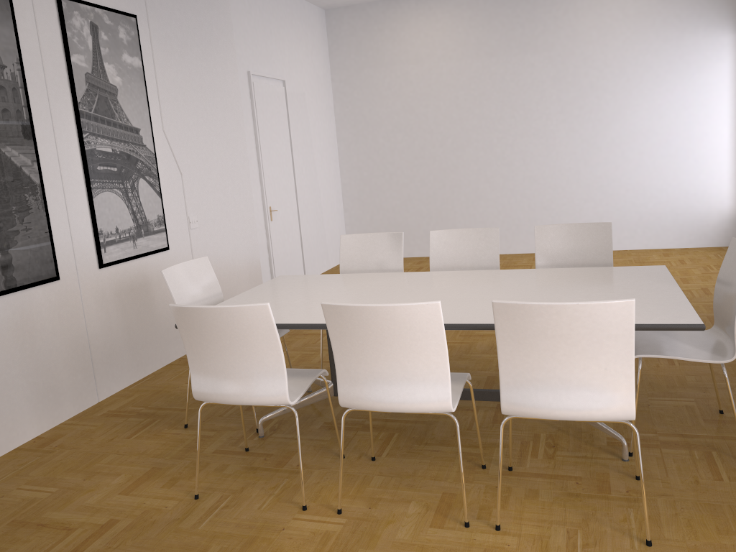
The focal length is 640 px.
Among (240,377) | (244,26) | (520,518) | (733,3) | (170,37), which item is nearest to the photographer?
(520,518)

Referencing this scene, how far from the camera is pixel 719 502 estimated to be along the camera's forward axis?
253 cm

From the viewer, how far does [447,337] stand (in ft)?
16.6

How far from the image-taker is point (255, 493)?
2.92 meters

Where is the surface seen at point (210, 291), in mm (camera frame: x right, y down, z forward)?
(-987, 180, 3985)

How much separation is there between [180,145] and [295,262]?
2.62m

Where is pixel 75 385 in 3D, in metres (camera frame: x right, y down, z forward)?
(-1.88, 0.79, 4.10)

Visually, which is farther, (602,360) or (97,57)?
(97,57)

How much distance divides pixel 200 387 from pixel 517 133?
256 inches

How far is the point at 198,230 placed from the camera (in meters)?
5.46

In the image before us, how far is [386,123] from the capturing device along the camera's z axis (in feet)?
28.9

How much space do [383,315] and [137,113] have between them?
126 inches

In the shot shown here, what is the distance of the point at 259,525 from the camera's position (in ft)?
8.69

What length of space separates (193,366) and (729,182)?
7.17m

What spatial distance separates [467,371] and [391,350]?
1.91 metres

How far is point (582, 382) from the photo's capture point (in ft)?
7.47

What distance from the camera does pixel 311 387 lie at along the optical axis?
4220 millimetres

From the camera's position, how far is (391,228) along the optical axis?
908 centimetres

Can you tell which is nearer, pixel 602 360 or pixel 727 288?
pixel 602 360

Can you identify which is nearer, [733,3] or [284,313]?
[284,313]

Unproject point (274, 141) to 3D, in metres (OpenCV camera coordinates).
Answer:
(-1.06, -1.37, 7.17)

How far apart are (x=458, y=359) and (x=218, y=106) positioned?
3.20 metres

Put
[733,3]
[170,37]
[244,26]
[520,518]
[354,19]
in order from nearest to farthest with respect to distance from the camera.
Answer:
[520,518] → [170,37] → [244,26] → [733,3] → [354,19]
